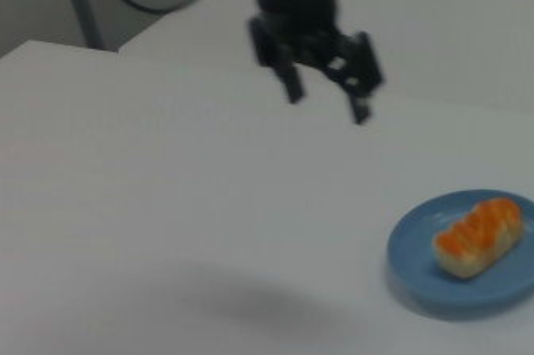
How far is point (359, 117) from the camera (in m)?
0.956
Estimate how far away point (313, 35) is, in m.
0.910
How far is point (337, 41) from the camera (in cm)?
90.5
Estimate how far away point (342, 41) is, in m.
0.901
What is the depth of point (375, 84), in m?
0.922
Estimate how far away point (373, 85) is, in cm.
92.1
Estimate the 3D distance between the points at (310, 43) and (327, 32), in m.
0.028
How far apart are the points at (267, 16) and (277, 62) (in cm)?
8.5
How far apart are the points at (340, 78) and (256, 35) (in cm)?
10.7
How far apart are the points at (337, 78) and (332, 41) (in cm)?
3.7
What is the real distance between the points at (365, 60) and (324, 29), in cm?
4.8
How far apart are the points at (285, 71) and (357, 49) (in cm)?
12.5
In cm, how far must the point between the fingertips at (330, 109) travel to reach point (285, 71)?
6.1
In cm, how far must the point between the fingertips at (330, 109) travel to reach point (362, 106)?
6.1
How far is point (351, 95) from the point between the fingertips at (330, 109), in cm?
6.7
